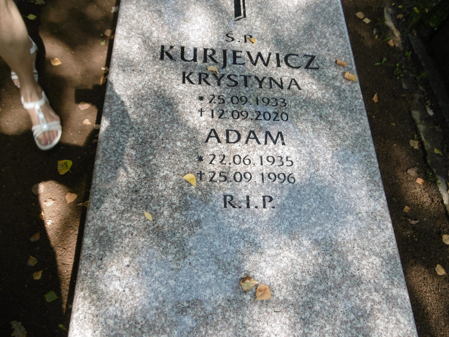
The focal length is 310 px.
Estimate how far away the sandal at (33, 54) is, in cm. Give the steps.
Opposite edges: (28, 35), (18, 87)
Physical size ≈ 21.1 cm
Size in the image = sqrt((28 - 18)^2 + (87 - 35)^2) = 53 px
Distance = focal length * physical size / size in the image = 310 * 21.1 / 53 = 123.4 cm
